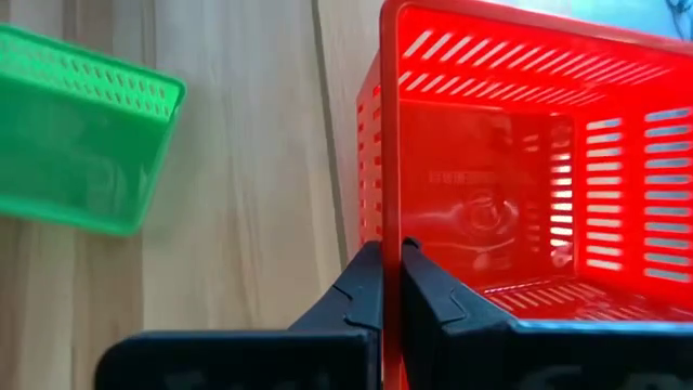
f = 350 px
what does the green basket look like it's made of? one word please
plastic

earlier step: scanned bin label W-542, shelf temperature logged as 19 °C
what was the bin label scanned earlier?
it was W-542

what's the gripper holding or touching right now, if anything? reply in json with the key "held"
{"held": "red basket"}

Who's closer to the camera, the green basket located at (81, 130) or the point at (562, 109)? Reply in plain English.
Pretty sure it's the point at (562, 109).

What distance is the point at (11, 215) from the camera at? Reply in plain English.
9.6 in or so.

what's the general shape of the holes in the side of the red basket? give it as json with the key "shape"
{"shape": "elongated slots"}

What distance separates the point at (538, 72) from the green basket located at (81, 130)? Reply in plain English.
Somewhere around 12.4 in.

